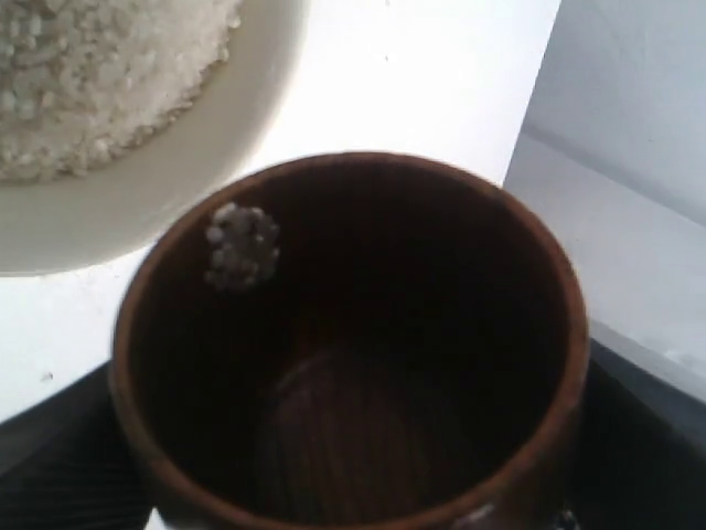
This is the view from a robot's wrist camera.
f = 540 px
If I drew a straight line from pixel 368,279 to the wooden cup at 354,330, how long would it be? [cm] Tell me briefly. -> roughly 1.5 cm
Depth order question: does pixel 346,29 come after the wooden cup at 354,330 going away from the camera? Yes or no? -> Yes.
Which is more close to camera, pixel 210,147 or pixel 368,279? Tell me briefly. -> Pretty sure it's pixel 368,279.
Quick check: how far is pixel 192,133 from pixel 210,147? [cm] Tell me briefly. -> ~0.7 cm
